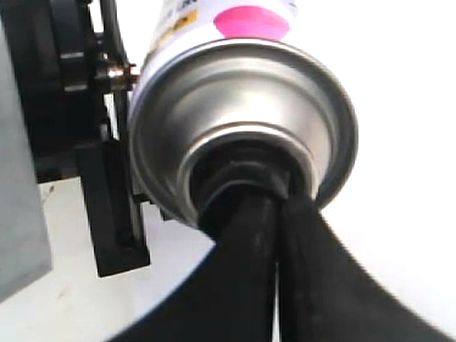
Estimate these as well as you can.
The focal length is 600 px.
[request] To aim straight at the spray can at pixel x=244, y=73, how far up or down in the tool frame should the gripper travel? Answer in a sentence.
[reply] The end-effector-frame vertical offset from the gripper line to the spray can at pixel x=244, y=73 comes out to 3.1 centimeters up.
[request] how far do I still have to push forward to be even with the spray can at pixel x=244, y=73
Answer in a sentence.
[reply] The fingertips would come level with the spray can at pixel x=244, y=73 after a forward move of 3.2 centimeters.
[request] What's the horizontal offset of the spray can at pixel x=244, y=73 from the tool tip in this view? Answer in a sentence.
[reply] The horizontal offset in the image from the tool tip to the spray can at pixel x=244, y=73 is 0.7 centimeters to the left.
